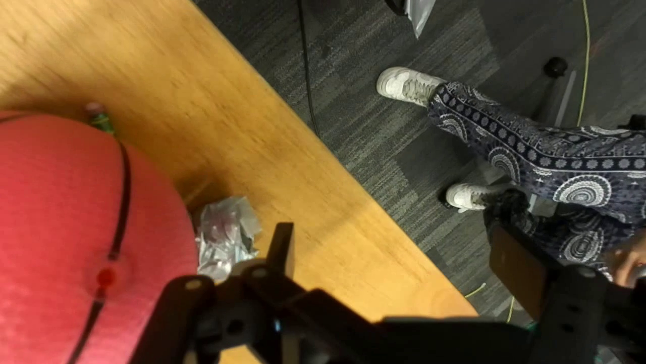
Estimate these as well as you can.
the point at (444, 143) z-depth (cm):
137.3
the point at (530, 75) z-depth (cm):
137.8
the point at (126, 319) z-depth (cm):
11.3
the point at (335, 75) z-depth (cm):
114.8
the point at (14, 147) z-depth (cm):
10.8
